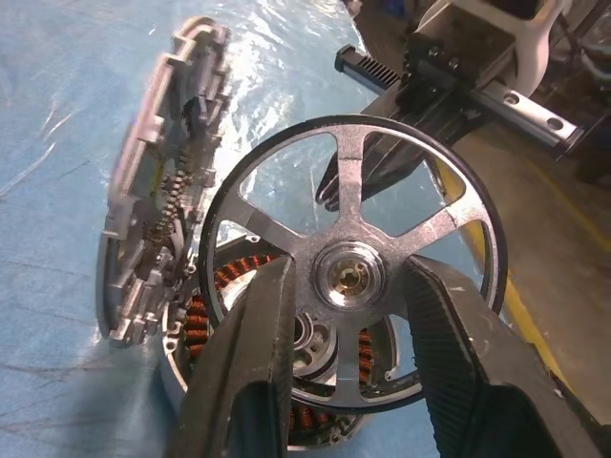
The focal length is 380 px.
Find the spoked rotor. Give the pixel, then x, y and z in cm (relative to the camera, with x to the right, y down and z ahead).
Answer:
(344, 143), at (1.0, -2.3, 9.8)

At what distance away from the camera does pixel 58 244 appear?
0.175 m

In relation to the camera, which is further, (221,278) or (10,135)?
(10,135)

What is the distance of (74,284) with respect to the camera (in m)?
0.164

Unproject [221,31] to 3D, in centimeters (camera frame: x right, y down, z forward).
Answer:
(-2.6, -6.2, 11.5)

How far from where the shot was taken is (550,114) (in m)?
0.147

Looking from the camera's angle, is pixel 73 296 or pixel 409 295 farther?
pixel 73 296

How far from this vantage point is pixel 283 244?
0.098 metres

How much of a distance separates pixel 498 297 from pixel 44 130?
0.260 m

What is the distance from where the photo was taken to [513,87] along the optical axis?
163 millimetres

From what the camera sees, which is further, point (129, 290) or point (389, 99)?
point (389, 99)

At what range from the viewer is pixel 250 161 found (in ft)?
0.332

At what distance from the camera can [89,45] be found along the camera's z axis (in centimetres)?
31.5

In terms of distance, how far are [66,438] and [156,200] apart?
90 millimetres

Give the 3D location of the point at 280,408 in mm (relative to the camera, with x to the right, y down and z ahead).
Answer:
(-4, 29, 62)

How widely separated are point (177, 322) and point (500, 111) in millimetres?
152

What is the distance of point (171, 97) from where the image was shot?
0.333 feet

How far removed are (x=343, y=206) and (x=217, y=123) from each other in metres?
0.067
